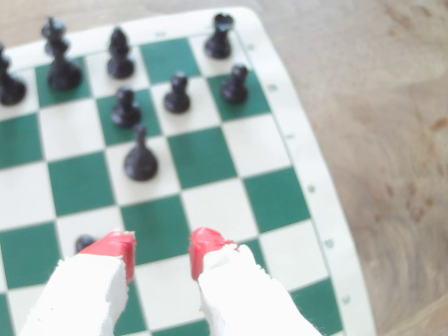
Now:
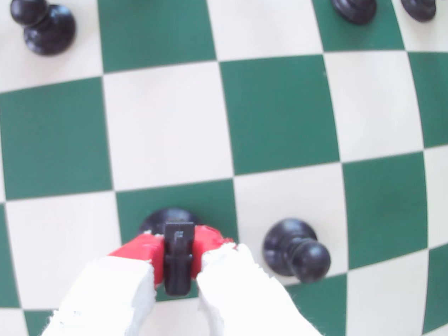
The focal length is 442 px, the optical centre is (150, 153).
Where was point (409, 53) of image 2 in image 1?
[168, 137]
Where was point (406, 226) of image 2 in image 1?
[174, 239]
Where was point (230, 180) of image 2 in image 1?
[54, 221]
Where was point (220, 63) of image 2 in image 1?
[47, 162]
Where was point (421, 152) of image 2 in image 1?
[179, 194]
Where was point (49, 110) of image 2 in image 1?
out of view
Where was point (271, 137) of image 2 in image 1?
[75, 197]
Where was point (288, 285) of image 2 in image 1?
hidden
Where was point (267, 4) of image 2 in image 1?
[73, 127]
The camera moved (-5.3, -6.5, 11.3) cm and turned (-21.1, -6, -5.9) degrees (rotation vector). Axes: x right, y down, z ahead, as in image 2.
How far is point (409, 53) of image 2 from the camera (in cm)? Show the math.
Match in image 1: (168, 137)
Lens distortion: too large to triangulate
Depth by eye: about 13.3 cm
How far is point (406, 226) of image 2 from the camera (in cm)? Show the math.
Match in image 1: (174, 239)
Lens distortion: too large to triangulate
Depth by eye: about 12.9 cm
